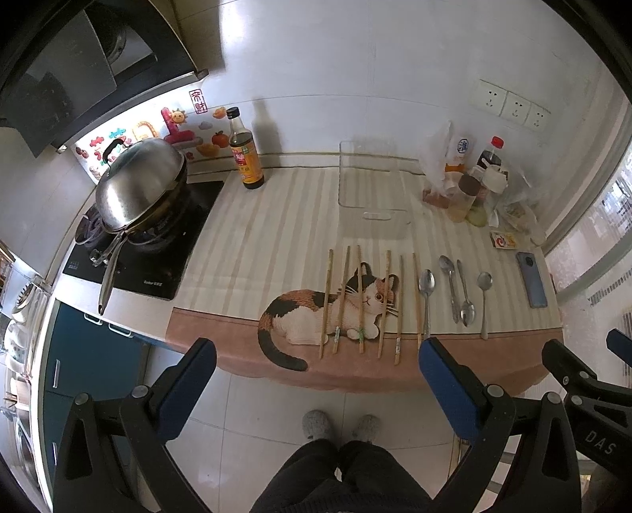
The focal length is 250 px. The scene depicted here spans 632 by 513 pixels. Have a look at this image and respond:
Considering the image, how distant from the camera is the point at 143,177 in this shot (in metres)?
0.445

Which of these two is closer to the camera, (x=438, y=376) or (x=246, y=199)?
(x=438, y=376)

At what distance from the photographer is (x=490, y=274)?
1.572 ft

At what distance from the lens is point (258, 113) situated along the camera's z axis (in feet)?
1.866

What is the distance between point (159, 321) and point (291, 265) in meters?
0.340

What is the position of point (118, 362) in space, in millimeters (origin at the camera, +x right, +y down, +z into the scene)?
(-1076, 553, 902)

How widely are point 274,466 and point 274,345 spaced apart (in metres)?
0.947

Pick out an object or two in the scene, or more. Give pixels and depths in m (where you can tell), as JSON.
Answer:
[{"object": "sauce bottle", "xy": [246, 151], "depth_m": 0.562}, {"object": "lidded steel wok", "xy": [136, 185], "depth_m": 0.437}, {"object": "clear plastic bin", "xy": [373, 201]}]

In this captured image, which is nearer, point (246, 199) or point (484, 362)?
point (484, 362)

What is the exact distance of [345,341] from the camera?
16.97 inches

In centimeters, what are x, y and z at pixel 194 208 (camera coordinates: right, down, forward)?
(-35.8, -14.6, 65.0)

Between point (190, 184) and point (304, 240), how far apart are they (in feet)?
1.537

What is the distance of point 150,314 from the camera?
0.477 metres

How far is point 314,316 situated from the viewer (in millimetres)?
460

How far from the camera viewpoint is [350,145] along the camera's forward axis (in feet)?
2.100

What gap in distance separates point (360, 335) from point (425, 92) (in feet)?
1.907

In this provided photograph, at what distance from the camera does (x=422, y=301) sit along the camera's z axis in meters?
0.461

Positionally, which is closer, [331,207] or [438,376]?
[438,376]
